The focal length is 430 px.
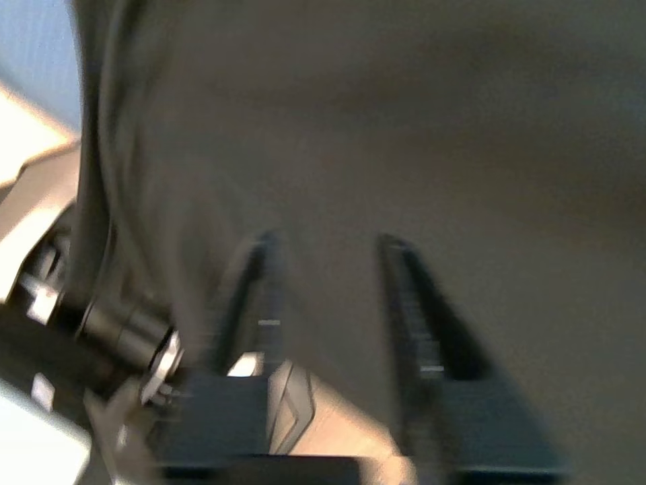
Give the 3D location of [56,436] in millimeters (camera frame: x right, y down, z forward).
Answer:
(-196, 143, 302)

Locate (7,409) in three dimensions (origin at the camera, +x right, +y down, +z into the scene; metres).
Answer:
(-0.230, 0.121, 0.295)

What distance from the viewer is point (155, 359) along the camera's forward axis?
65.4cm

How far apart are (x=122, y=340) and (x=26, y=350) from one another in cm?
28.0

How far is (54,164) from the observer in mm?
568

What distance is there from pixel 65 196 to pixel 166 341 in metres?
0.26

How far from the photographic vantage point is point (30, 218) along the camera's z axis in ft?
1.91

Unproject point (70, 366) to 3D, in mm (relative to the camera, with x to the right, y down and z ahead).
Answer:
(-245, 120, 400)

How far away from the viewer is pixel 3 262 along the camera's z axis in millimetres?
602

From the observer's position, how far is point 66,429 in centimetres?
30.7

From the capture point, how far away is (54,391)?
0.33 metres

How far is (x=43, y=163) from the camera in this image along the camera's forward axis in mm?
570

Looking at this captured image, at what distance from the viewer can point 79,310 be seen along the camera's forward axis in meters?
0.66

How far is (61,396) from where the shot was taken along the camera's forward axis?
327 millimetres
